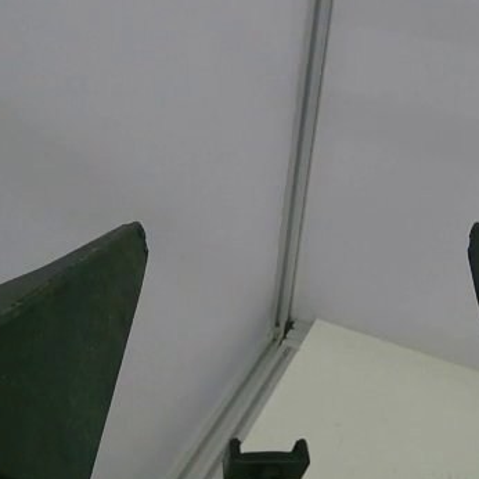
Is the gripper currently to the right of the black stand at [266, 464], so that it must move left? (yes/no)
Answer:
Yes
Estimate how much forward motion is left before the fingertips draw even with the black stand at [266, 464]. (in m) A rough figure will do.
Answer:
Approx. 0.02 m
